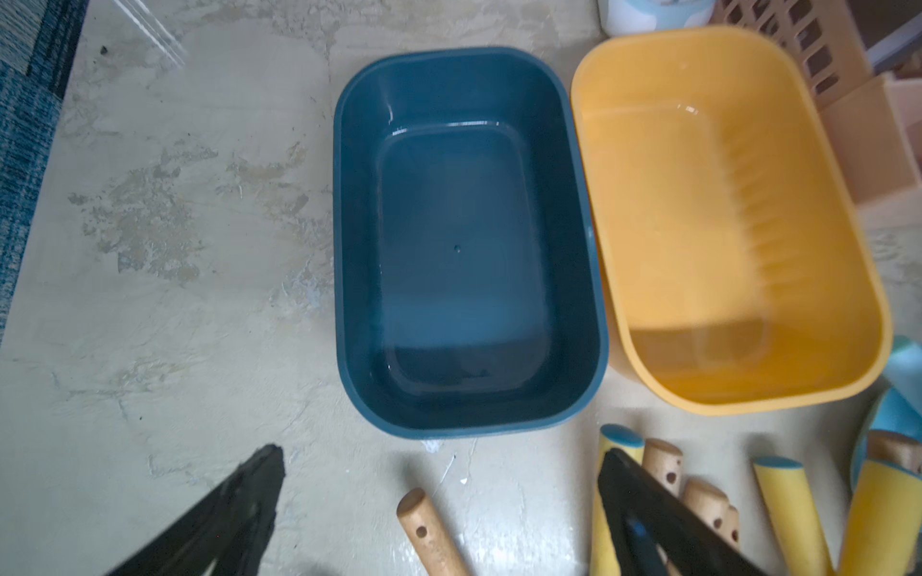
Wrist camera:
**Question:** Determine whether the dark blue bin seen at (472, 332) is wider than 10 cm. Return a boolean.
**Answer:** true

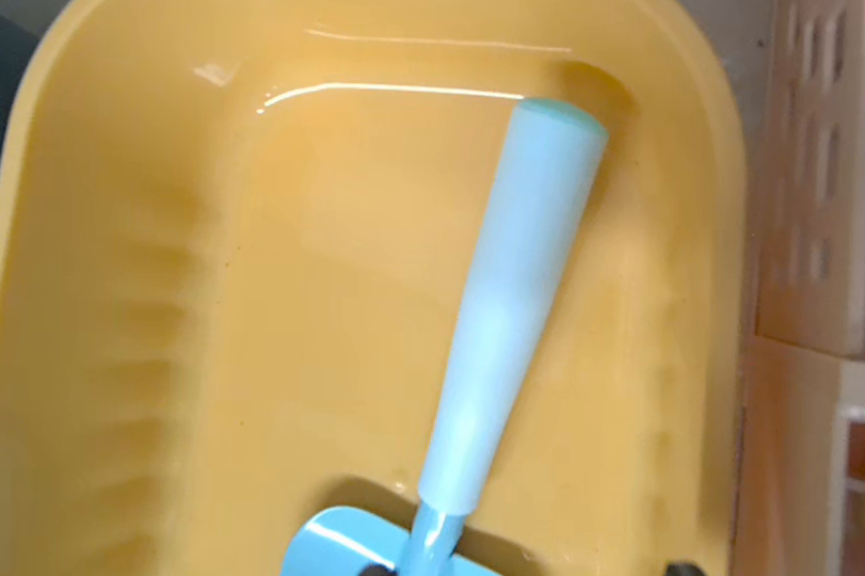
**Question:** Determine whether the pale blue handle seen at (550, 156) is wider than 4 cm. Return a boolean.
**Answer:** false

